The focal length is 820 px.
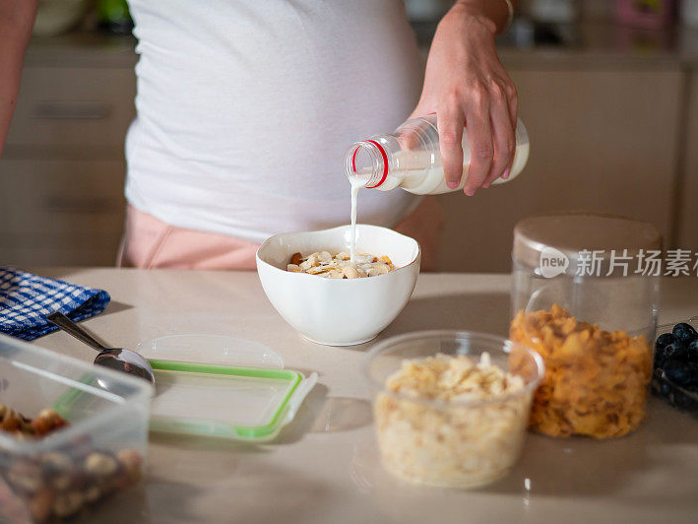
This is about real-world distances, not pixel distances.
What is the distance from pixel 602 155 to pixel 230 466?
176 cm

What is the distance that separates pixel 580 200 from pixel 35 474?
6.17ft

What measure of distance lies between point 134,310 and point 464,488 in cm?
48

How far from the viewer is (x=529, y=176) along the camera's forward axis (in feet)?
7.19

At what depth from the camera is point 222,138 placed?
1091 millimetres

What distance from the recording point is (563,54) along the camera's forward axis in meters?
2.08

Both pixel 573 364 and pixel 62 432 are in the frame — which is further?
pixel 573 364

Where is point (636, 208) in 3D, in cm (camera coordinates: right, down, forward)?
(77, -14, 219)

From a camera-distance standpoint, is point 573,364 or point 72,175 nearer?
point 573,364

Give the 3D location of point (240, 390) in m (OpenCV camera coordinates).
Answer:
(-0.10, 0.12, 0.74)

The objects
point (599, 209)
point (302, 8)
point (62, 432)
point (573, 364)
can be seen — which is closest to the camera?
point (62, 432)

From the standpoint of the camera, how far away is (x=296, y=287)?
800 mm

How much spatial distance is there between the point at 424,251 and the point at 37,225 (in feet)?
4.61

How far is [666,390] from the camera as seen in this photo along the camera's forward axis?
72 centimetres

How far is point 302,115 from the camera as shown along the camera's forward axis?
1065 mm

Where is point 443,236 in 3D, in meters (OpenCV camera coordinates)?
(0.26, -0.07, 2.26)

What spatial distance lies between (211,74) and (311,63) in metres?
0.13

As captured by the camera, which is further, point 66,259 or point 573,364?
point 66,259

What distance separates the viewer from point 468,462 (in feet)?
1.97

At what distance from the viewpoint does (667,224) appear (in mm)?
2217

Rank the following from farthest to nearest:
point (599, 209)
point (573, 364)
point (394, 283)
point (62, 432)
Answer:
point (599, 209), point (394, 283), point (573, 364), point (62, 432)

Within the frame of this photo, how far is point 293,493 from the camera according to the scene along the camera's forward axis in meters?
0.61

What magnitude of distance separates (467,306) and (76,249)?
1599 mm
